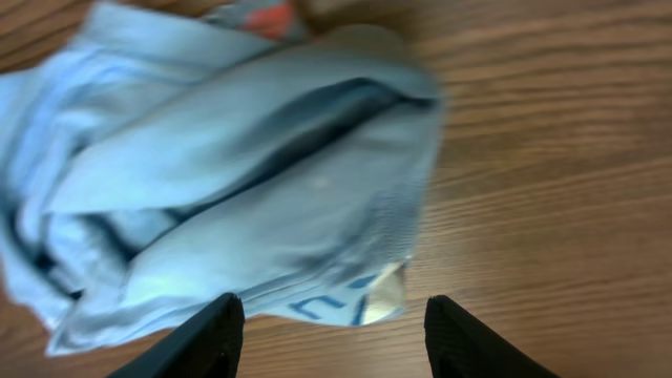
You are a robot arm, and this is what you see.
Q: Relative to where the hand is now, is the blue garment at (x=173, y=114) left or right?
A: Left.
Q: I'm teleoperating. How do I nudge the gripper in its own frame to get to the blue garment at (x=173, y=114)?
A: Left by 0.069 meters, then up by 0.039 meters, then forward by 0.075 meters.
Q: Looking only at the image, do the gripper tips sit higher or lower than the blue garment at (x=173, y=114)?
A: Lower.
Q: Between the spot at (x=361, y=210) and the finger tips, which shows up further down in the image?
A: The finger tips.
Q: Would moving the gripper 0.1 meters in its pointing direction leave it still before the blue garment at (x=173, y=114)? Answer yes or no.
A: No.
